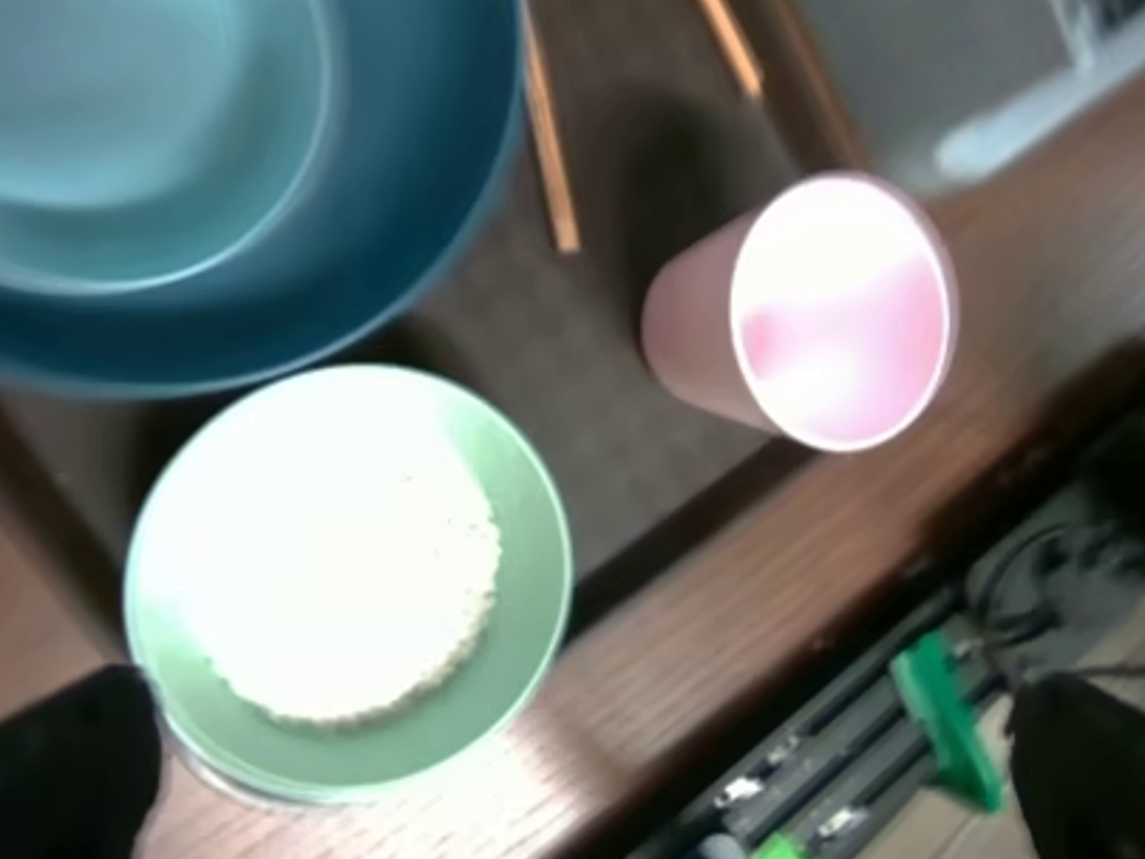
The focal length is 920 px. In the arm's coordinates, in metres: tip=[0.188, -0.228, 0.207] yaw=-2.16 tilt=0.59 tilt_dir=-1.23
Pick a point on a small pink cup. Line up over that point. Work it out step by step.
Small pink cup: pixel (800, 307)
Where the gripper would land: (339, 510)
Error right in the picture ≈ 0.154 m
Error up in the picture ≈ 0.067 m
Picture right, in the arm's axes = (cos(yaw), sin(yaw)) = (cos(-2.16), sin(-2.16)) = (-0.556, -0.831)
Picture up, in the arm's axes = (-sin(yaw), cos(yaw)) = (0.831, -0.556)
Move = error right × picture right + error up × picture up = 0.154 × (-0.556, -0.831) + 0.067 × (0.831, -0.556) = (-0.030, -0.165) m
Target = tip + move = (0.188, -0.228) + (-0.030, -0.165) = (0.158, -0.393) m
Length of the move = √((-0.030)² + (-0.165)²) = 0.168 m
Lined up before moving (within 0.02 m)? 0.168 ≥ 0.02, so no
